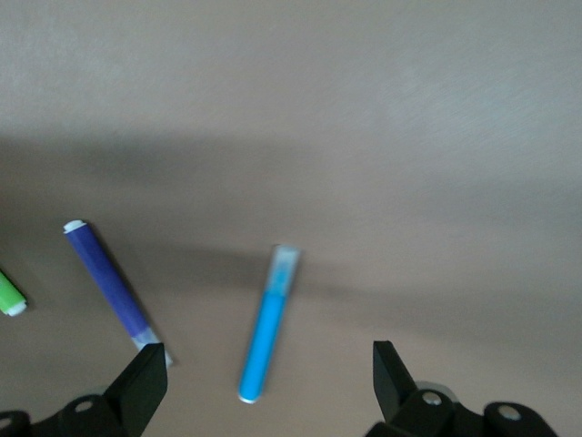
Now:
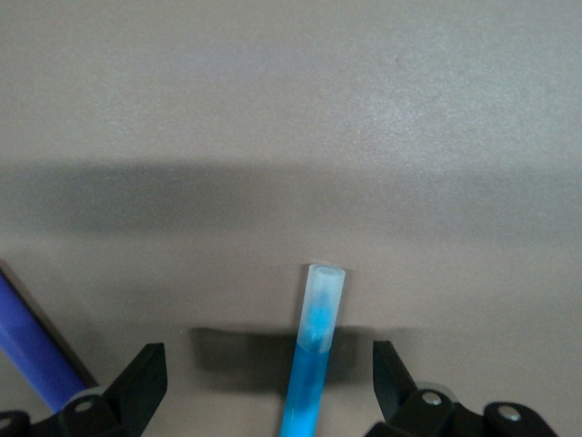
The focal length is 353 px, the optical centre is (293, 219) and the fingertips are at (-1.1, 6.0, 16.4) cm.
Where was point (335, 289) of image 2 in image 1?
[291, 261]
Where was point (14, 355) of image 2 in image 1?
[96, 279]
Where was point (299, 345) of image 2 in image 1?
[266, 292]
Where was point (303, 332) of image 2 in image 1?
[270, 284]
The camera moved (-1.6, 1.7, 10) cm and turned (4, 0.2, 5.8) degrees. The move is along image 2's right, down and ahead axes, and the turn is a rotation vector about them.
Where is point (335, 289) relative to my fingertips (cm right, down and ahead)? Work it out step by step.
Match in image 1: (291, 261)
Lens distortion: small
Without the rotation = (291, 261) rotated by (-4, -0.2, -5.8) degrees = (295, 286)
Shift in x = 295 - 335 = -40 px
Pixels from centre = 295 - 293 = 2 px
Depth = (focal length × move right - pixels from centre × move ahead) / shift = (353 × (-1.6) - 2 × 10) / (-40) = (-564.8 - 20) / (-40) = -584.8 / (-40) = 14.6 cm
Right of the camera = (x - centre x) × depth / focal length = (335 - 293) × 14.6 / 353 = 1.7 cm
Down from the camera = (y - centre y) × depth / focal length = (289 - 219) × 14.6 / 353 = 2.9 cm
From the fingertips = (right, down, depth) - fingertips = (1.7, 2.9, 14.6) - (-1.1, 6.0, 16.4) = (2.8, -3.1, -1.8) cm
Would closing now pinch that exact spot? no
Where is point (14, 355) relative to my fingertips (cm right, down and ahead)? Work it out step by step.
Match in image 1: (96, 279)
Lens distortion: small
Without the rotation = (96, 279) rotated by (-4, -0.2, -5.8) degrees = (100, 325)
Shift in x = 100 - 14 = 86 px
Pixels from centre = 100 - 293 = -193 px
Depth = (focal length × move right - pixels from centre × move ahead) / shift = (353 × (-1.6) - (-193) × 10) / 86 = (-564.8 - (-1930)) / 86 = 1365.2 / 86 = 15.9 cm
Right of the camera = (x - centre x) × depth / focal length = (14 - 293) × 15.9 / 353 = -12.6 cm
Down from the camera = (y - centre y) × depth / focal length = (355 - 219) × 15.9 / 353 = 6.1 cm
From the fingertips = (right, down, depth) - fingertips = (-12.6, 6.1, 15.9) - (-1.1, 6.0, 16.4) = (-11.5, 0.1, -0.5) cm
Would closing now pinch that exact spot? no
